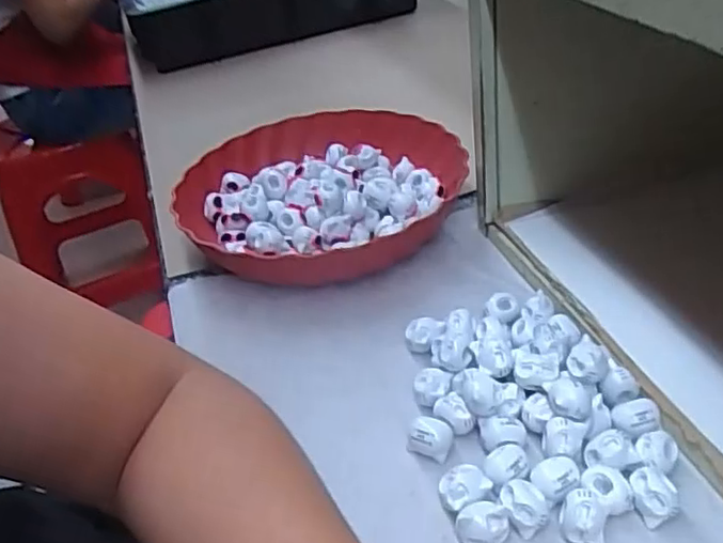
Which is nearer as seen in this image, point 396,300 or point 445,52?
point 396,300

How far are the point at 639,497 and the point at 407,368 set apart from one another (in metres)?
0.16

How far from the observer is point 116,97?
1325mm

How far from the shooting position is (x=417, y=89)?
1036mm

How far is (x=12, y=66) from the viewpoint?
1.28 meters

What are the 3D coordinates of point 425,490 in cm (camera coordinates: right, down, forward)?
(3.5, 12.0, 38.2)

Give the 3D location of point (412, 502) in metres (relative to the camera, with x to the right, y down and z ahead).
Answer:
(0.028, 0.126, 0.378)

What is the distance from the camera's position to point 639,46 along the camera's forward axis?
1.464 ft

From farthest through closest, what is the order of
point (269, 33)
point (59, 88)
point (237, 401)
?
point (59, 88) → point (269, 33) → point (237, 401)

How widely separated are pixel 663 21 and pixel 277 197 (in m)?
0.35

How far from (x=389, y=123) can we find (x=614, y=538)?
16.64 inches

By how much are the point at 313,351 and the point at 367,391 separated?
0.185ft

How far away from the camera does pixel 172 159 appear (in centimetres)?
113.0

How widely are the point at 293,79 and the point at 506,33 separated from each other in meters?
0.60

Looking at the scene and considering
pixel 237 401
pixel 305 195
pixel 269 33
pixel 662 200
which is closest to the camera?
pixel 237 401

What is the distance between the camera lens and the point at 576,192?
633 millimetres

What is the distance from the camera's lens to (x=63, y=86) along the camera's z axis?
131.0 cm

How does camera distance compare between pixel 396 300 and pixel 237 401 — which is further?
pixel 396 300

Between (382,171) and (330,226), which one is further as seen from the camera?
(382,171)

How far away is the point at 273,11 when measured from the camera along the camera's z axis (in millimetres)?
992

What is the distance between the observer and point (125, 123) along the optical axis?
1.37 m

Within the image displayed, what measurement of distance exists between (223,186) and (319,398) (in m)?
0.26

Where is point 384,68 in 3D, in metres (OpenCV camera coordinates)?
(0.035, -0.306, 1.050)
